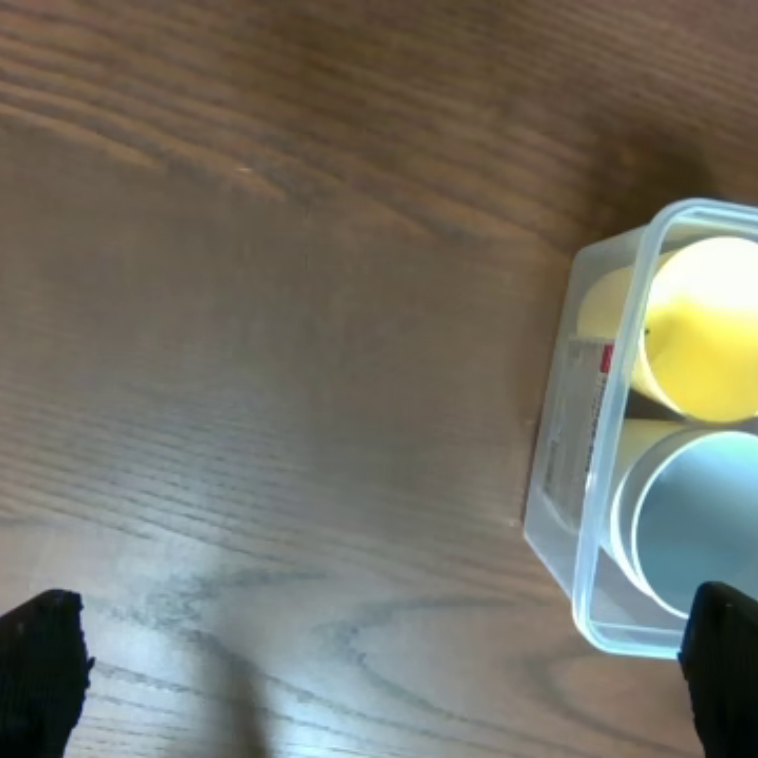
Distance the end effector must still advance to come level with the yellow cup at pixel (x=719, y=358) in inches?
Answer:
Around 8.6 in to go.
